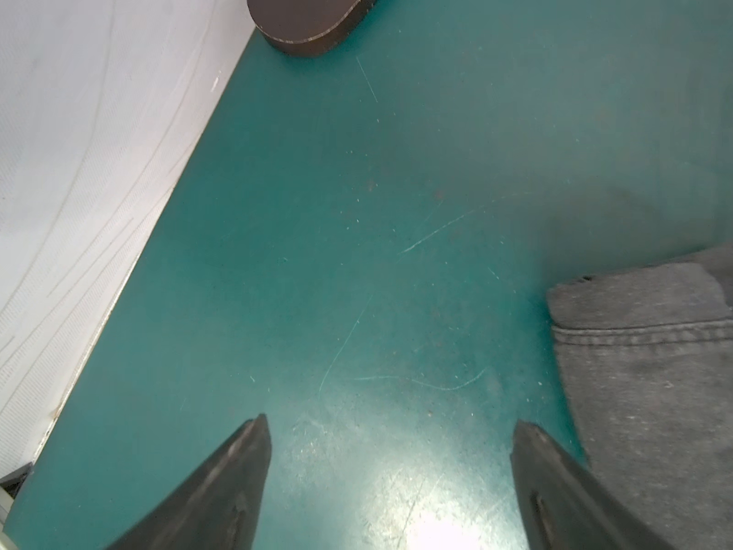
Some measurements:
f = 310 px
Operator: Tell me the distance from the camera to the point at (681, 512). Report lengths in centimetres. Roughly is fine.
Robot: 15 cm
Operator: Pick the nearer of the point at (711, 285) and the point at (524, 226).
Robot: The point at (711, 285)
Operator: Can you tell how far the point at (249, 395) is from the camera? Report lengths in centimetres. Roughly is fine.
Robot: 29 cm
Operator: How far does the point at (212, 500) lie from the point of view of this shot? Report lengths in centimetres. Roughly is fine.
Robot: 7 cm
